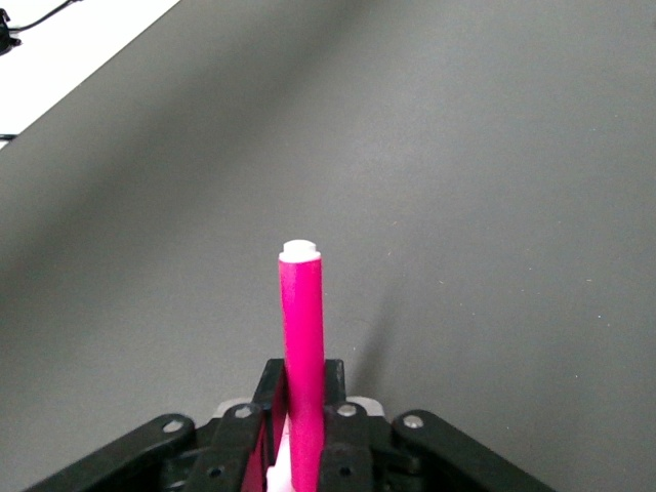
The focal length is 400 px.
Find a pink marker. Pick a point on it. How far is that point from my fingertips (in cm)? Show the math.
Where the fingertips would meet: pixel (306, 400), depth ≈ 16.4 cm
Pink marker: pixel (299, 260), depth ≈ 14.8 cm
Forward = object depth − fingertip depth = 14.8 − 16.4 = -1.6 cm
Right of the fingertips ≈ -0.1 cm
Down from the fingertips ≈ -5.8 cm
Total distance = √(forward² + right² + down²) = √((-1.6)² + (-0.1)² + (-5.8)²) = 6.0 cm
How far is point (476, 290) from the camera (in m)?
0.290
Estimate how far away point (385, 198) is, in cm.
33.2
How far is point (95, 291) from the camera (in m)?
0.292
